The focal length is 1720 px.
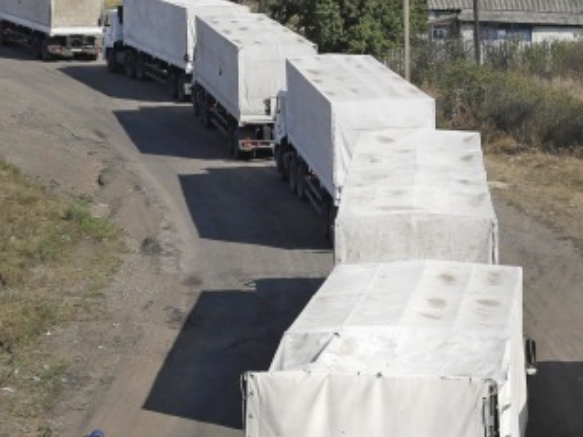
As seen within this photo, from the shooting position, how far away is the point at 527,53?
212 ft

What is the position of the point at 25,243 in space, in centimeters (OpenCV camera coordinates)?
(-491, 45, 3172)

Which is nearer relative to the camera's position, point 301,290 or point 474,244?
point 474,244

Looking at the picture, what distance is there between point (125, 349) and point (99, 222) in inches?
342

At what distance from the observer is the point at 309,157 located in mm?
33599

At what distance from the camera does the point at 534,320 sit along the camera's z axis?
27.0 metres

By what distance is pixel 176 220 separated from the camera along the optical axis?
34.6 m

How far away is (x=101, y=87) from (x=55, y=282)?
22.5 m

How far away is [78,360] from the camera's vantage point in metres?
24.8

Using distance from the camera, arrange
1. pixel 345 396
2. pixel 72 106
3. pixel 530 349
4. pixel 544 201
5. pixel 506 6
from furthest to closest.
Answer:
pixel 506 6 > pixel 72 106 > pixel 544 201 > pixel 530 349 > pixel 345 396

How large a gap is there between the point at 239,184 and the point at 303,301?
10.0 metres

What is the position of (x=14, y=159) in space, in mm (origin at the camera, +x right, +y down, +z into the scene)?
(-6360, -1344, 39469)

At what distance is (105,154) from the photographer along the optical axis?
41.4 meters

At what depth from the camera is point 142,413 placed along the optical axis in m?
22.4

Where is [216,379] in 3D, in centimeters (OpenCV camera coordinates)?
(-104, 224, 2389)

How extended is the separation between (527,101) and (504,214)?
1024cm

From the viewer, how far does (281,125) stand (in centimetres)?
3779

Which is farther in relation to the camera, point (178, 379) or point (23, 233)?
point (23, 233)

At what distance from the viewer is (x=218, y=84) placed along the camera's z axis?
42275mm

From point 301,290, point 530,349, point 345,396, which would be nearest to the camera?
point 345,396

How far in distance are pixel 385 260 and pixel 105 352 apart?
4594mm

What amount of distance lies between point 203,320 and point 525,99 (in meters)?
20.0

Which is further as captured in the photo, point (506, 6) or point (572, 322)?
point (506, 6)
